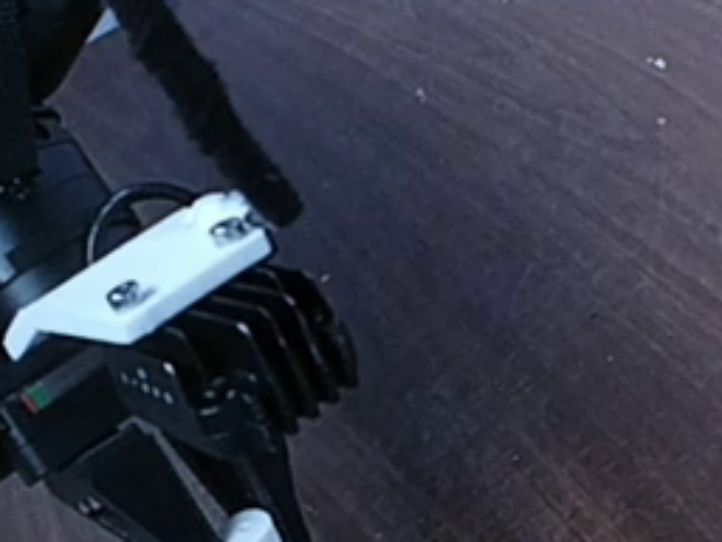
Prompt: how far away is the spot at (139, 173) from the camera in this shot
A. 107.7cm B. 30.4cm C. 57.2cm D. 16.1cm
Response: C

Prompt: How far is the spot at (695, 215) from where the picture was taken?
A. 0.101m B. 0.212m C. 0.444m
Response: C

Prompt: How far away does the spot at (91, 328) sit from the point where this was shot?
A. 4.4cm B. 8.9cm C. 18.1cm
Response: C

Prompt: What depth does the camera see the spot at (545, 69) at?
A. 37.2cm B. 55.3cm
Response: B

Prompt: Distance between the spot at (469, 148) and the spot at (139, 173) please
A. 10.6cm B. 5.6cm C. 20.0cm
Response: C

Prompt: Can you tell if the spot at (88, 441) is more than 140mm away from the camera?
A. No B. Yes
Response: B

